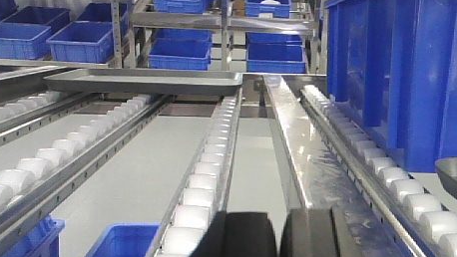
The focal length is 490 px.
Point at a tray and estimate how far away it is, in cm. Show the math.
Location: (144, 81)
Endpoints: (45, 78), (240, 83)
Size in pixels = √((240 − 45)² + (83 − 78)²) = 195 px
True size ≈ 34.2 cm
Depth = focal length × true size ÷ size in pixels = 490 × 34.2 ÷ 195 = 85.9 cm
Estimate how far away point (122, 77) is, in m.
0.960
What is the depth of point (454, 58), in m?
0.400
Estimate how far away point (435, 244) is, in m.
0.313
